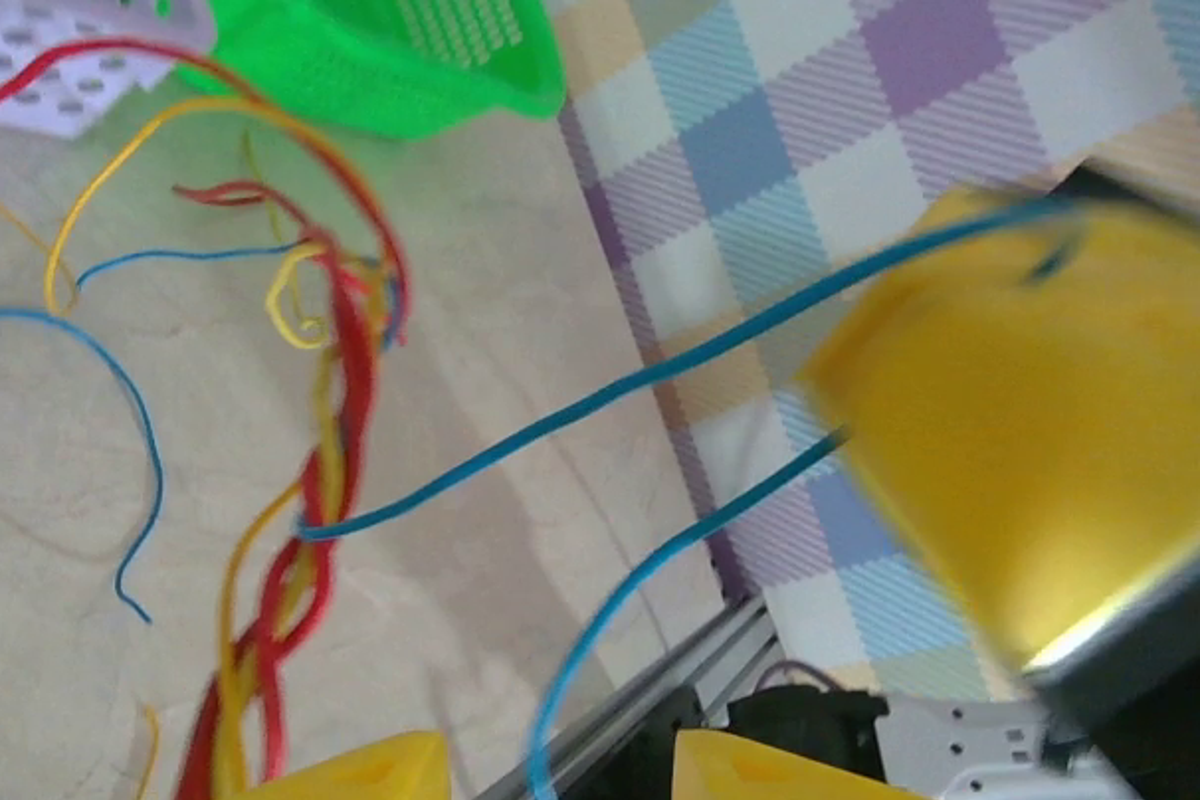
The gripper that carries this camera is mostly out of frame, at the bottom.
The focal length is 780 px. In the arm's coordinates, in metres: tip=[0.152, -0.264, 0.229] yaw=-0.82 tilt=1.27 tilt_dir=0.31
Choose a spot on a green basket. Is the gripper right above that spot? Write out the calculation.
Green basket: pixel (389, 68)
Going straight down, the gripper lands: left of the image
Error right in the image ~ 0.025 m
Error up in the image ~ 0.316 m
Image right, in the arm's axes = (cos(yaw), sin(yaw)) = (cos(-0.82), sin(-0.82)) = (0.682, -0.731)
Image up, in the arm's axes = (-sin(yaw), cos(yaw)) = (0.731, 0.682)
Move = error right * image right + error up * image up = 0.025 * (0.682, -0.731) + 0.316 * (0.731, 0.682) = (0.248, 0.197) m
New position = tip + move = (0.152, -0.264) + (0.248, 0.197) = (0.400, -0.067) m
Length of the move = sqrt(0.248**2 + 0.197**2) = 0.317 m
Lined up (within 0.02 m)? 0.317 >= 0.02, so no
